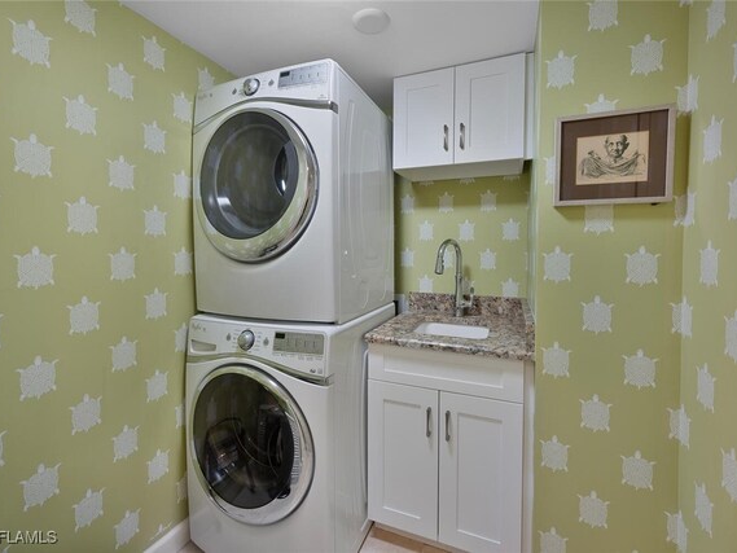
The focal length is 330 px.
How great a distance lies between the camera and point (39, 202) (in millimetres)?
1046

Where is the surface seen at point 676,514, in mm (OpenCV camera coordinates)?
(990, 764, 1022)

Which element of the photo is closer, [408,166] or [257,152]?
[257,152]

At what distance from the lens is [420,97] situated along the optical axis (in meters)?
1.67

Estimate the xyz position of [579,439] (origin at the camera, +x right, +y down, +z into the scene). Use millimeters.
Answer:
(739, 570, 1128)

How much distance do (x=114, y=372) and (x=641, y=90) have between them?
204 centimetres

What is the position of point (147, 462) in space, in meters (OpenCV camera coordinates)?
(-0.88, 0.74, 1.36)

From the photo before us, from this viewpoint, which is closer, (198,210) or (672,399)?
(672,399)

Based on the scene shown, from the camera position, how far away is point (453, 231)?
1948 mm

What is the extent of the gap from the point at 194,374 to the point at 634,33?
202 centimetres

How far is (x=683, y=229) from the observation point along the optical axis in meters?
0.99

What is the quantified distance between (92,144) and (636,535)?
2.26 m

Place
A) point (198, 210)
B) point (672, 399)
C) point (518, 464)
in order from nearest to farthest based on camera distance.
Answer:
point (672, 399) < point (518, 464) < point (198, 210)

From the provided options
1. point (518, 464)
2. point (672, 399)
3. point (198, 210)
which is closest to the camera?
point (672, 399)

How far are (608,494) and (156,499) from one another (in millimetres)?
1716

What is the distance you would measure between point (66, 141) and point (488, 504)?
196cm

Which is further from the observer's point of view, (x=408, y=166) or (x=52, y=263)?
(x=408, y=166)

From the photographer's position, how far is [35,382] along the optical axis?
1045 mm

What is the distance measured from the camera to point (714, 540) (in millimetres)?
801

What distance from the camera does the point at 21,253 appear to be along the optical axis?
39.9 inches

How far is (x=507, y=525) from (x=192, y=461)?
1297mm

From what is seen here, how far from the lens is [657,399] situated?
3.40 ft

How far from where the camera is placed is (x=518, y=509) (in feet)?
4.02
